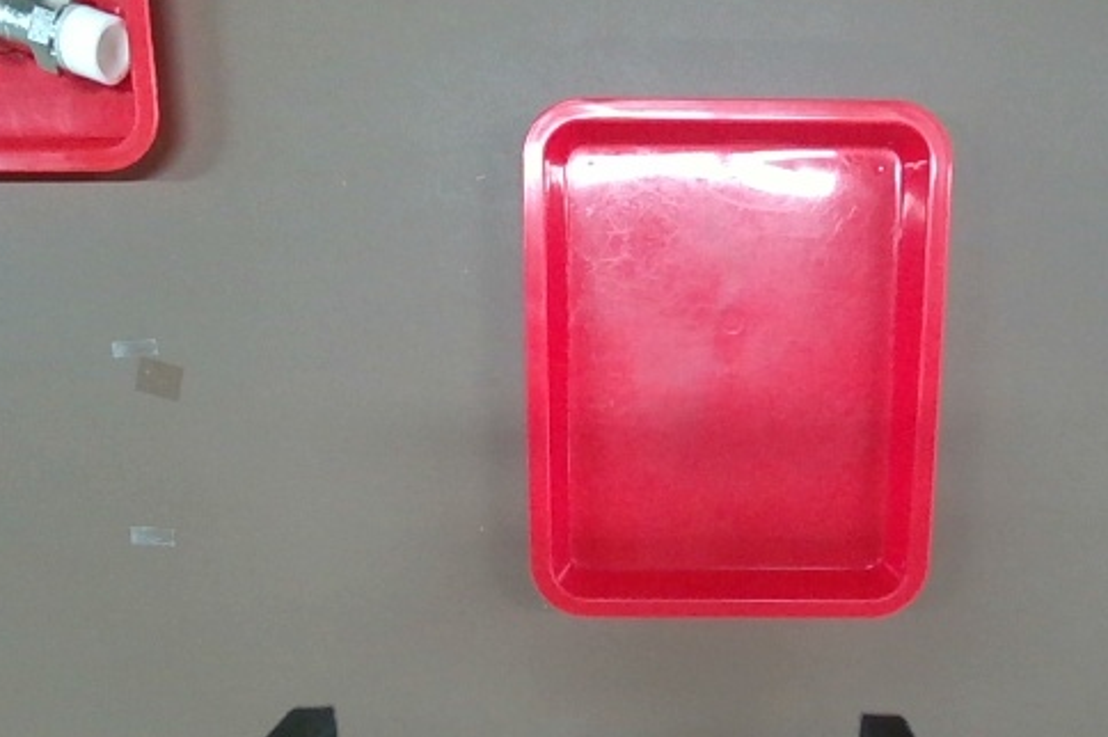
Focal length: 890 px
<question>Does the tray at pixel (740, 387) fit in 100 millimetres of space side to side?</question>
<answer>no</answer>
